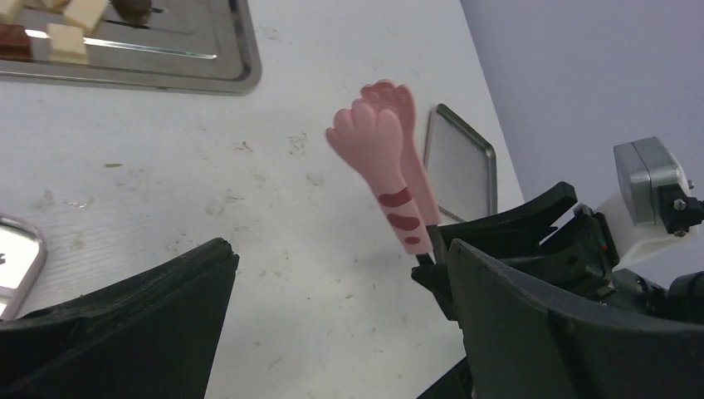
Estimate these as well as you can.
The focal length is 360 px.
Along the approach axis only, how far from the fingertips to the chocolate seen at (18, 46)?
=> around 18.4 cm
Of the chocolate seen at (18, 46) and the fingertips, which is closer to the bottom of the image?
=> the fingertips
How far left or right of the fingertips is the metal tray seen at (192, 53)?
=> 16.4 cm left
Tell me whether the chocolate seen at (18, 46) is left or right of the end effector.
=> left
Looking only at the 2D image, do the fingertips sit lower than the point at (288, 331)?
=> no
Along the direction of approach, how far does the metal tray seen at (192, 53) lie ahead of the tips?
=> around 27.5 cm
